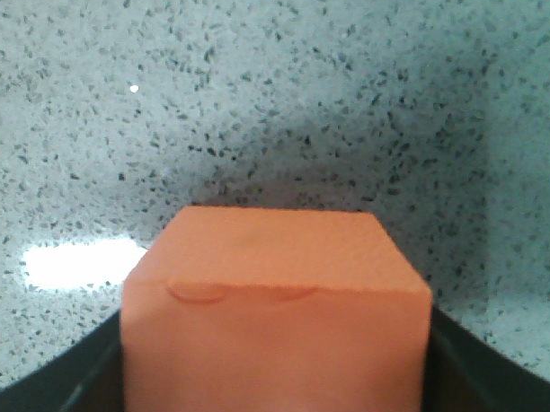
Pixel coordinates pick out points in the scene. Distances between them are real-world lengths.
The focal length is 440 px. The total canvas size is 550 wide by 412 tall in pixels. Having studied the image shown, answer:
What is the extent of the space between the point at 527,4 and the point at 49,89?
0.146 meters

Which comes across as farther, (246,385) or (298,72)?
(298,72)

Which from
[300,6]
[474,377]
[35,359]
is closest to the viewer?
[474,377]

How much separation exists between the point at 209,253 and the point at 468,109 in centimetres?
9.3

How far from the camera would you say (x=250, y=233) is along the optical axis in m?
0.113

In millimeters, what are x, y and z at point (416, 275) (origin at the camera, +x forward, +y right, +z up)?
(92, 29, -14)

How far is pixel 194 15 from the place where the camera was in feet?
0.431

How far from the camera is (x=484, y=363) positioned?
77mm

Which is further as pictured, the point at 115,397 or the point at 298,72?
the point at 298,72

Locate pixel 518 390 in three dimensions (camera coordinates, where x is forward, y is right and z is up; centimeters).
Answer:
(6.8, 3.6, -2.8)

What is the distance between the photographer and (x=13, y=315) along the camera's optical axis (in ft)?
0.496

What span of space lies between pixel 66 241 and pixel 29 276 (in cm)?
1.8

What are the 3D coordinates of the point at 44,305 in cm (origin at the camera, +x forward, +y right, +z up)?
(15.1, -7.7, -3.3)

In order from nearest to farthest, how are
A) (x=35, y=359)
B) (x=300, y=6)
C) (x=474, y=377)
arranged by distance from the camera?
(x=474, y=377)
(x=300, y=6)
(x=35, y=359)

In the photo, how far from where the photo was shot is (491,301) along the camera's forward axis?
15.0 centimetres

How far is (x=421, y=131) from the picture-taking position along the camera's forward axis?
0.139 metres

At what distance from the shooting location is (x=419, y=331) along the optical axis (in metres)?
0.087

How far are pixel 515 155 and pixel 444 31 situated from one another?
0.147ft

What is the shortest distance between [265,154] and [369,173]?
3.4 centimetres

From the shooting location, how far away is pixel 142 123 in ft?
0.453

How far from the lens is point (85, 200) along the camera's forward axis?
0.143 m

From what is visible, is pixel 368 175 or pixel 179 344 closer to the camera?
pixel 179 344
